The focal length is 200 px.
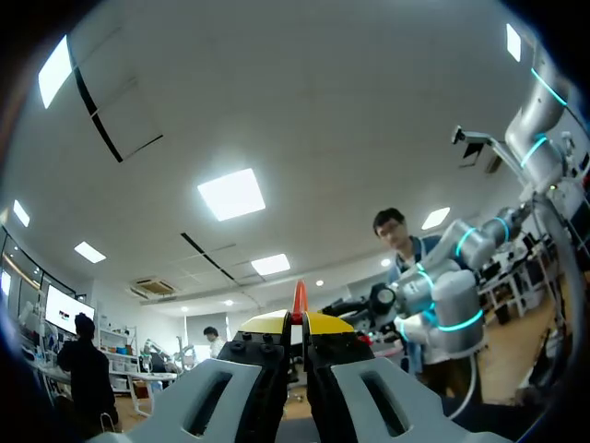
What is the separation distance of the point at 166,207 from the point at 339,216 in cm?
226.2

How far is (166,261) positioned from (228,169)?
2.040m

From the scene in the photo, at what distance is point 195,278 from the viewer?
3240mm

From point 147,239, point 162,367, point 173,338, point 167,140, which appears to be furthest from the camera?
point 173,338

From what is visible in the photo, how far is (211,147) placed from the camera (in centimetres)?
144.9

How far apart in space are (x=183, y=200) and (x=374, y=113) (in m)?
2.110

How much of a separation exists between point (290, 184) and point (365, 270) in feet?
12.352

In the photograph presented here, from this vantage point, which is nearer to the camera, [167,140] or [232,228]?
[167,140]

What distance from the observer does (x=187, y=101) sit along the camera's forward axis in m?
1.046

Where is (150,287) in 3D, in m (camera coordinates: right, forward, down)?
(-3.144, 3.112, 1.257)

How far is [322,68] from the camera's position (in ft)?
3.590

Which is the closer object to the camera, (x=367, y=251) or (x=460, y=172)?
(x=460, y=172)

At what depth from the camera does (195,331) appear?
494.5 cm

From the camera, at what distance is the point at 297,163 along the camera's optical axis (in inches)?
72.54

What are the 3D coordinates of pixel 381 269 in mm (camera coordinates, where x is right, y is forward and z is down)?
(2361, 5218, 1184)

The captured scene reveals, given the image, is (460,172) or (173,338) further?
(173,338)

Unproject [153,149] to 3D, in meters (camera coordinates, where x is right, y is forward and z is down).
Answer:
(-1.262, 1.238, -0.684)

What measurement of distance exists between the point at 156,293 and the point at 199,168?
363.7 cm

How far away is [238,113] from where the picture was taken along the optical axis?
127.1cm

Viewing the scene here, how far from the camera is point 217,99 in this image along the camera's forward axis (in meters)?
1.122

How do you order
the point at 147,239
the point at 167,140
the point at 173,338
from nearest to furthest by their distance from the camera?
the point at 167,140, the point at 147,239, the point at 173,338

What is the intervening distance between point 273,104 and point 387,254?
421.4 cm

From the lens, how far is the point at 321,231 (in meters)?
2.953
